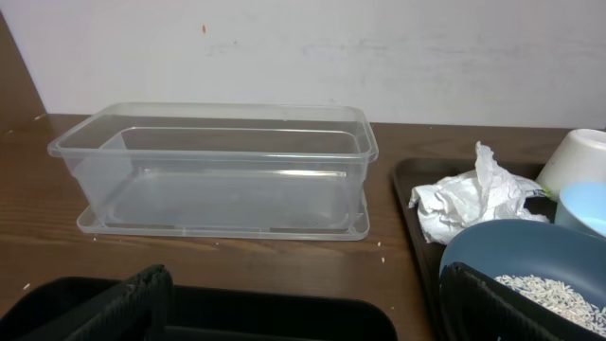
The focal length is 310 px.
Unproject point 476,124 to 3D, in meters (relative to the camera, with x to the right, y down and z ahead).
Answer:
(0.344, -0.094, 0.613)

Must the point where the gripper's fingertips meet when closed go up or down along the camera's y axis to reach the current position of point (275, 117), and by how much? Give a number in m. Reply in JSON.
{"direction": "up", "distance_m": 0.102}

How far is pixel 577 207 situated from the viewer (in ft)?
1.144

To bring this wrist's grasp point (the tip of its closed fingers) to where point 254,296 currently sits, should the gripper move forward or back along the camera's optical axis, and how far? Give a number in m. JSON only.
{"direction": "forward", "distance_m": 0.134}

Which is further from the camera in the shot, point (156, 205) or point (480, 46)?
point (480, 46)

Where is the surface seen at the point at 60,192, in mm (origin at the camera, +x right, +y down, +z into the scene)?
(-323, 28, 401)

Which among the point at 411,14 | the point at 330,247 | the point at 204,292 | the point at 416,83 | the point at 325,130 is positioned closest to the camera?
the point at 204,292

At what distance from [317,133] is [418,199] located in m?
0.149

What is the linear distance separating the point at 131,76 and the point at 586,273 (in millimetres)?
714

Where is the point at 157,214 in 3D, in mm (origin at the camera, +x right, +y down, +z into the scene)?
(-163, 48, 339)

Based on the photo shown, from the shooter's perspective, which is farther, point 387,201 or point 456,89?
point 456,89

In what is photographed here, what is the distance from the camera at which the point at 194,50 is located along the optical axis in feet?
1.811

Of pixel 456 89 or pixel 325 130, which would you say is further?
pixel 456 89

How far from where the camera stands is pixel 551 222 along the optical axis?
0.363 m

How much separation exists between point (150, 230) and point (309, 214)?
176mm

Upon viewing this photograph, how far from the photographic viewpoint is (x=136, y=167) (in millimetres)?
304

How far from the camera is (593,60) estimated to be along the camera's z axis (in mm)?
542

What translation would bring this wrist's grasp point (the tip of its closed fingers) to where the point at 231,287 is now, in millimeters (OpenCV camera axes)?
(-67, 74, 189)

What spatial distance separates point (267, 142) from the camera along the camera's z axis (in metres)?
0.406

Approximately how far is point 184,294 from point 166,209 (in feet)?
0.415

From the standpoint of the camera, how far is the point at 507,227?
0.294 metres

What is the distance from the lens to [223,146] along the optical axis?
1.349ft

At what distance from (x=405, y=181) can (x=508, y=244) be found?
0.161 meters

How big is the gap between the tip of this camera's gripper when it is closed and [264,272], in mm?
219

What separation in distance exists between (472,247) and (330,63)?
0.396 m

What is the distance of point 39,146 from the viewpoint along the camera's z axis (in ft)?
1.676

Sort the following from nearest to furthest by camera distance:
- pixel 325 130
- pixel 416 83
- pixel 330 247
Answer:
pixel 330 247
pixel 325 130
pixel 416 83
